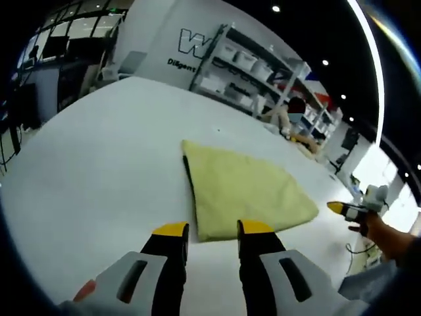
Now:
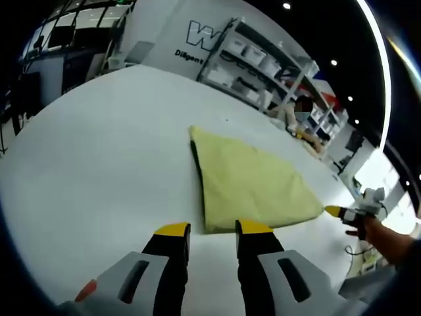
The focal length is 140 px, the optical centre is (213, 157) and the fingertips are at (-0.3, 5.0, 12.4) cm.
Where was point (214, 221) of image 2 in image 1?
[207, 231]
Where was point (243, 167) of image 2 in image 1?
[235, 177]
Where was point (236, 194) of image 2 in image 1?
[228, 204]
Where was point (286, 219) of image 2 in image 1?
[280, 224]
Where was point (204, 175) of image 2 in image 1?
[196, 188]
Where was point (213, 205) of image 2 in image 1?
[206, 216]
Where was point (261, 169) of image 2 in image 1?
[253, 178]
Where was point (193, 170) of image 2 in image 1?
[185, 183]
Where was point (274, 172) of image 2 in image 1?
[267, 179]
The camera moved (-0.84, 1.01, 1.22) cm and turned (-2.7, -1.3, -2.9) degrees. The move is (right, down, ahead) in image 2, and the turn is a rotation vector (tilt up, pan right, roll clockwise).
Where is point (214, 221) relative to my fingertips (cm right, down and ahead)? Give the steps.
Same point in image 1: (207, 231)
Lens distortion: small
With the camera's turn undone = (207, 231) rotated by (2.7, 1.3, 2.9) degrees = (207, 222)
Parallax in x = 207 - 214 = -7 px, too small to triangulate
Depth ~ 14.4 cm
Right of the camera ~ 0.0 cm
Down from the camera ~ 7.0 cm
From the fingertips = (right, down, depth) - fingertips = (0.0, 7.0, 14.4) - (-0.3, 5.0, 12.4) = (0.3, 2.0, 2.0) cm
Between the fingers? no
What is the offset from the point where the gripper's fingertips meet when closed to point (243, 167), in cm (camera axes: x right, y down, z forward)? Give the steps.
Same point in image 1: (235, 177)
Lens distortion: small
With the camera's turn undone = (235, 177) rotated by (2.7, 1.3, 2.9) degrees = (237, 172)
Parallax in x = 237 - 243 = -6 px, too small to triangulate
Depth ~ 26.0 cm
Right of the camera = (x - centre x) * depth / focal length = (243 - 213) * 26.0 / 140 = 5.6 cm
Down from the camera = (y - centre y) * depth / focal length = (167 - 157) * 26.0 / 140 = 1.9 cm
From the fingertips = (right, down, depth) - fingertips = (5.6, 1.9, 26.0) - (-0.3, 5.0, 12.4) = (5.9, -3.1, 13.6) cm
Between the fingers? no
